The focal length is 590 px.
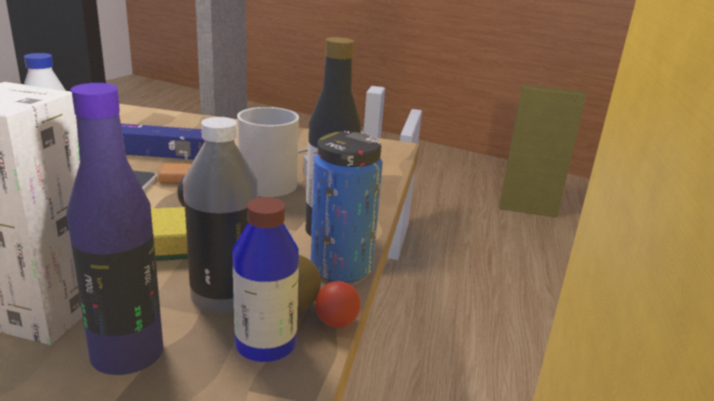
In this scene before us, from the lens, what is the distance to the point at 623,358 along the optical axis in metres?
0.705

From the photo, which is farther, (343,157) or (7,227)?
(343,157)

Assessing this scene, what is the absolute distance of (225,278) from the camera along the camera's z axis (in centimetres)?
55.5

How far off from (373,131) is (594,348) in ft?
4.344

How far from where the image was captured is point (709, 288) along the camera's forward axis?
510mm

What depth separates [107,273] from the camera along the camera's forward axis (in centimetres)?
44.4

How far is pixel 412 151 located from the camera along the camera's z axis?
3.298 ft

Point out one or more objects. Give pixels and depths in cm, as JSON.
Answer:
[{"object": "bottle", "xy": [112, 241], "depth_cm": 43.5}, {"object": "box", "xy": [37, 212], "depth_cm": 47.0}, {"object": "ball", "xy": [338, 304], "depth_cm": 53.8}]

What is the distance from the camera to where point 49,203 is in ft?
1.578

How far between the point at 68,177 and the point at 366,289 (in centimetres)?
30.2

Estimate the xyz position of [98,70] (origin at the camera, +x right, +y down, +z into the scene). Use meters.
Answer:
(-1.103, -0.556, 2.537)

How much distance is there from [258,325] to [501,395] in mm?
1457

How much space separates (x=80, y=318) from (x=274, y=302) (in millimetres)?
197

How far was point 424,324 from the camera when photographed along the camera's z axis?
81.23 inches

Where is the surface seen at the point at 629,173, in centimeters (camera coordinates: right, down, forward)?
(36.4, -3.6, 79.5)

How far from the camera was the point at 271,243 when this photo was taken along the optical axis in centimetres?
47.3

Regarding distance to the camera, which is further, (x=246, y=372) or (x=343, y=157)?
(x=343, y=157)

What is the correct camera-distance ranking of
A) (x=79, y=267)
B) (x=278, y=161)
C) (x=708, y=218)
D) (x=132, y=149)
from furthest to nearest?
1. (x=132, y=149)
2. (x=278, y=161)
3. (x=708, y=218)
4. (x=79, y=267)
